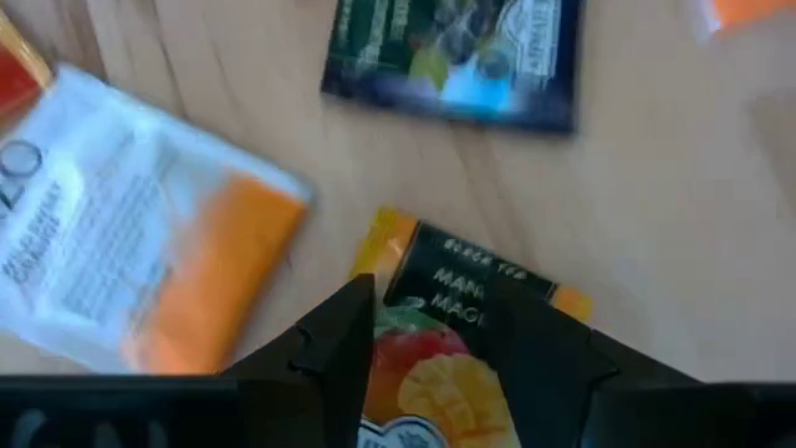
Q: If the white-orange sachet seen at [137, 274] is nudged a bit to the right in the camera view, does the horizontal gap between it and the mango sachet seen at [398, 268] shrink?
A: yes
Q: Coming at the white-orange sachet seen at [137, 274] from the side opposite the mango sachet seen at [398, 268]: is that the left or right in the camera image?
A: left
